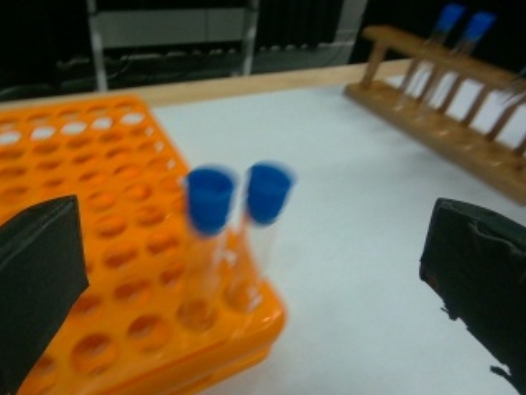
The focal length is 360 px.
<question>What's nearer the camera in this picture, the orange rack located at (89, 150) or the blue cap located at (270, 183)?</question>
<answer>the blue cap</answer>
